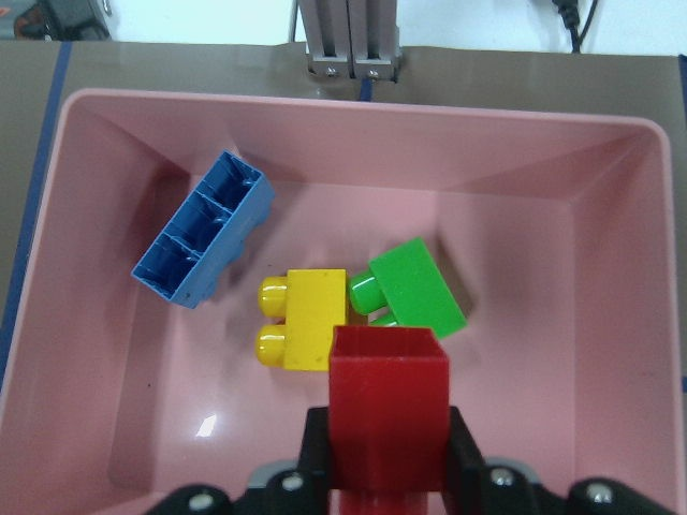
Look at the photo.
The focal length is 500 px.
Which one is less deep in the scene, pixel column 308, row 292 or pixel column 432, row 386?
pixel column 432, row 386
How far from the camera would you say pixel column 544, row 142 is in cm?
27.8 cm
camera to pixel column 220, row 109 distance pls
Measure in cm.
27.9 cm
